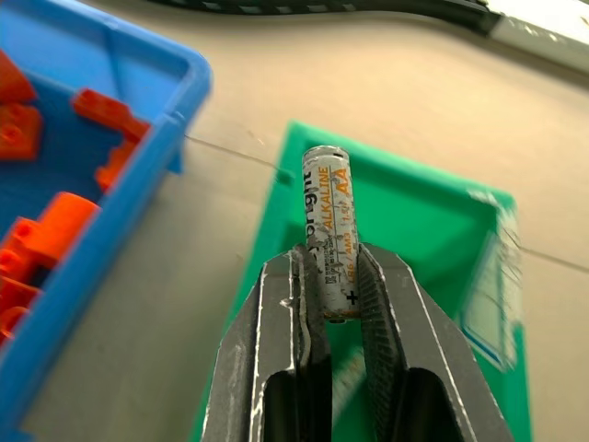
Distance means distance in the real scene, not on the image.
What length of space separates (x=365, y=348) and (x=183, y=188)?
17.3 cm

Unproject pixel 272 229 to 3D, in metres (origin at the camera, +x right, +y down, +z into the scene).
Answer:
(-0.007, 0.003, 0.142)

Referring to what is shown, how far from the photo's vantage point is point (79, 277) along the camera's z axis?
0.453 feet

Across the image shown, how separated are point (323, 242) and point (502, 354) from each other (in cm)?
9.9

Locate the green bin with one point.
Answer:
(433, 229)

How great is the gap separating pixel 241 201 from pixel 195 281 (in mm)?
58

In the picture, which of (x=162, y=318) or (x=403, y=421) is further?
(x=162, y=318)

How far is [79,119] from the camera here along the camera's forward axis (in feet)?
0.741

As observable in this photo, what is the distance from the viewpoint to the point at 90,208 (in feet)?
0.582

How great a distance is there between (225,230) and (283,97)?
0.407ft

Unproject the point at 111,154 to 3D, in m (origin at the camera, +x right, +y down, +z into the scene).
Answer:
(-0.103, -0.039, 0.209)

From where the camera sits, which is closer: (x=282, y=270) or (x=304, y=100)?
(x=282, y=270)

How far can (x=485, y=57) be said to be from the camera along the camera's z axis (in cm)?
37.7

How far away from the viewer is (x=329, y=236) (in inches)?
3.71

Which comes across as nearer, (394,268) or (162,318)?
(394,268)

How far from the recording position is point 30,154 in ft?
0.676

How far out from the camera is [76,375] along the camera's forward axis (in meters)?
0.166

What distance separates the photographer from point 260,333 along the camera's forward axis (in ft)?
0.200

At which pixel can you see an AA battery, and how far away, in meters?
[329,226], 0.095 meters
